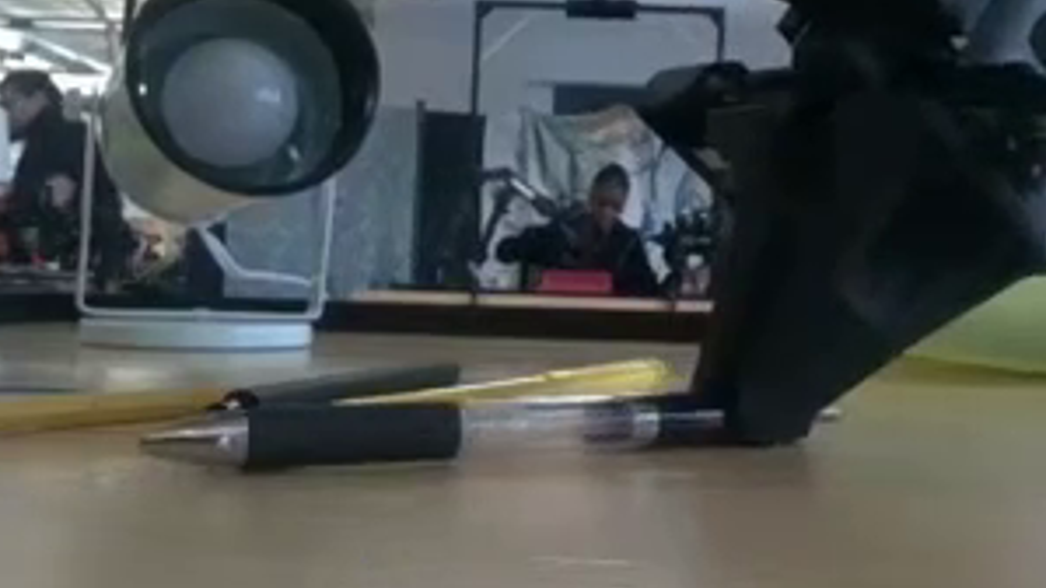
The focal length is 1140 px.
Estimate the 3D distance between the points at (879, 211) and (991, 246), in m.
0.03
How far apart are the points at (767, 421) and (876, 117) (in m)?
0.07
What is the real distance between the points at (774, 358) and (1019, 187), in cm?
6.6
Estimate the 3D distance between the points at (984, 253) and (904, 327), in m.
0.03
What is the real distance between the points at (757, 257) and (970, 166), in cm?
6.0
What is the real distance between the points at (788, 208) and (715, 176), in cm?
7.8
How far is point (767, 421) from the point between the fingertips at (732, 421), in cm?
1.1
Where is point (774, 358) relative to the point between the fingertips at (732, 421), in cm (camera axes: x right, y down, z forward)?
0.9, -1.6, -0.9
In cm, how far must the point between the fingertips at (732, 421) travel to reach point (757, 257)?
4.0
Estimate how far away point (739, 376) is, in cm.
27.0
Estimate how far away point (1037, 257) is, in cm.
25.6
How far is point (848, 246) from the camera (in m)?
0.25
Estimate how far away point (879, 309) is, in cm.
25.7
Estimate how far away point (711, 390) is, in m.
0.27
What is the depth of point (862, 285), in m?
0.26
